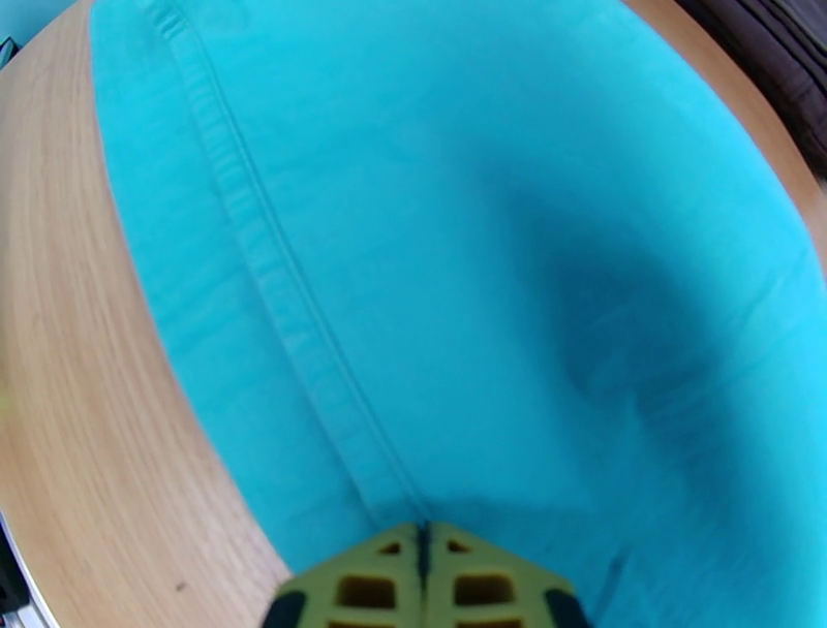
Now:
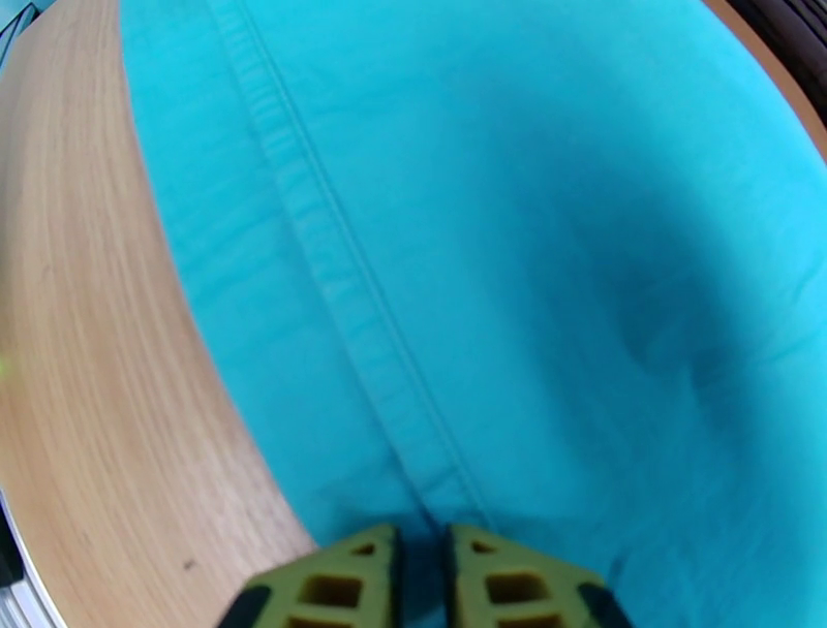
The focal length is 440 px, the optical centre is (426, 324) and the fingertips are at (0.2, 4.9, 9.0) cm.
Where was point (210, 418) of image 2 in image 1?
[191, 457]
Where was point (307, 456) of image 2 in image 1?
[277, 489]
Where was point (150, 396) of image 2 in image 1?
[137, 437]
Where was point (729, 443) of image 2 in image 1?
[682, 460]
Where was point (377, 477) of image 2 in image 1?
[339, 506]
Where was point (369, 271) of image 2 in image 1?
[325, 323]
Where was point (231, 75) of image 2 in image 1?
[195, 131]
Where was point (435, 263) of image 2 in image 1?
[384, 313]
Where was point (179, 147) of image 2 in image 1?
[150, 204]
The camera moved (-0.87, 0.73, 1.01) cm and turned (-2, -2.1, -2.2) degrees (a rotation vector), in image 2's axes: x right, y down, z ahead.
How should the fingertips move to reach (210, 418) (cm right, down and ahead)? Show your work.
In image 1: (191, 457)
Lens distortion: too large to triangulate
Estimated depth ≈ 9.7 cm
Right of the camera ≈ -5.4 cm
Down from the camera ≈ 2.4 cm
From the fingertips = (right, down, depth) − fingertips = (-5.4, 2.4, 9.7) − (0.2, 4.9, 9.0) = (-5.6, -2.5, 0.7) cm
Would closing now pinch that exact spot? no
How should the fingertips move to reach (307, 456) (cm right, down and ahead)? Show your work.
In image 1: (277, 489)
Lens distortion: too large to triangulate
Estimated depth ≈ 9.5 cm
Right of the camera ≈ -2.8 cm
Down from the camera ≈ 3.1 cm
From the fingertips = (right, down, depth) − fingertips = (-2.8, 3.1, 9.5) − (0.2, 4.9, 9.0) = (-3.0, -1.8, 0.5) cm
Would closing now pinch that exact spot? maybe
